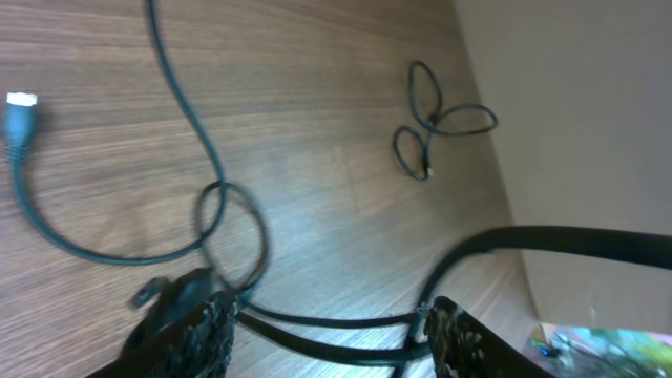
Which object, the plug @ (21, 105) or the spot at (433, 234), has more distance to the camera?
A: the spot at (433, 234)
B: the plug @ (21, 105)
A
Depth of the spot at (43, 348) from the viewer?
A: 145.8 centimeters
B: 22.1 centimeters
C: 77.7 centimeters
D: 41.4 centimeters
B
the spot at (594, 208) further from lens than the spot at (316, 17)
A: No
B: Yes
B
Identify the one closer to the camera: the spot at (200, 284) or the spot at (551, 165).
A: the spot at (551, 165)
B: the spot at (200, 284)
B
